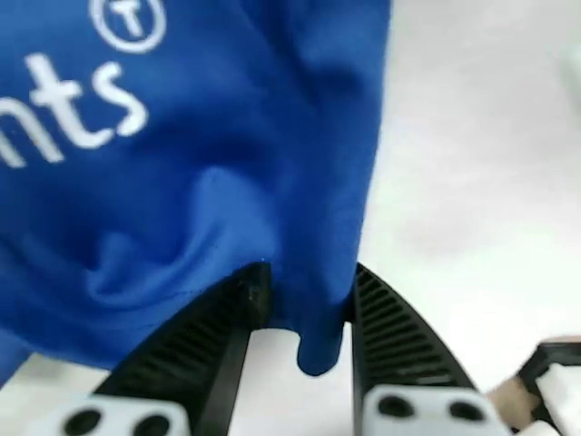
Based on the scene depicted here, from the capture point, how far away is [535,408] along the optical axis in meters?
0.15

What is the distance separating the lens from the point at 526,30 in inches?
3.93

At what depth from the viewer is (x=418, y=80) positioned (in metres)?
0.10

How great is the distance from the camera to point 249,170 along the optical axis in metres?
0.11

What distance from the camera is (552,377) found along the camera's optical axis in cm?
14.0

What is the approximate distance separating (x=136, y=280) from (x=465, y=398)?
88mm

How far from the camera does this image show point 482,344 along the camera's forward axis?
0.470 ft

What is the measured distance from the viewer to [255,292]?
4.60 inches

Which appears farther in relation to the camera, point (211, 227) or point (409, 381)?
point (211, 227)

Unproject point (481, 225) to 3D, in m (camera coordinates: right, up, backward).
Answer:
(0.060, -0.004, -0.123)

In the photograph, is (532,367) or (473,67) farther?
(532,367)

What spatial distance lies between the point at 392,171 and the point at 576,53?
5.2cm

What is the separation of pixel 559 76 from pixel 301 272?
84mm

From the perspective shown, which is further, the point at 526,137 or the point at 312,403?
the point at 312,403

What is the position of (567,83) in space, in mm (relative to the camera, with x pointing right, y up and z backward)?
(73, 33, -105)

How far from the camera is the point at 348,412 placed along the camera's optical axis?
0.515 ft

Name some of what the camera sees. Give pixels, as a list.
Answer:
- blue shirt (182,182)

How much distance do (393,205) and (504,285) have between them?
0.156 ft
